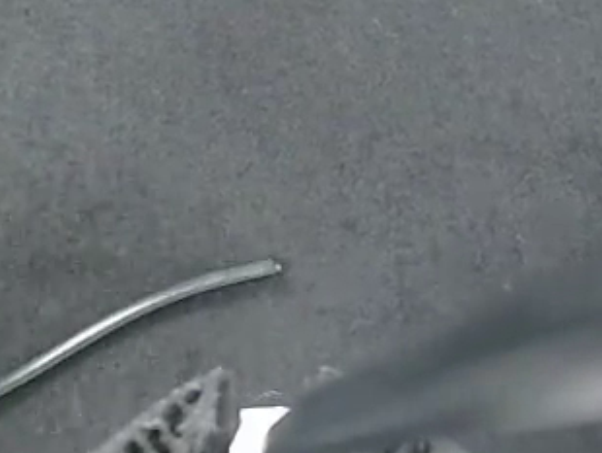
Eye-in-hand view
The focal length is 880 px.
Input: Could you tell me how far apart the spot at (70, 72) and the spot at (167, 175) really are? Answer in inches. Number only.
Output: 1.5
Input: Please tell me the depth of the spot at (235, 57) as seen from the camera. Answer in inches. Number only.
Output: 9.8
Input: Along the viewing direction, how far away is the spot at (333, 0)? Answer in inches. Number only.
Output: 10.1
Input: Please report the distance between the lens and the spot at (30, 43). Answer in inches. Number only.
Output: 9.6
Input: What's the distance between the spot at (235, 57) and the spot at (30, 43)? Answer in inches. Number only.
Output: 2.2
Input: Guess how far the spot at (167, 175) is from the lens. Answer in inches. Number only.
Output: 9.3
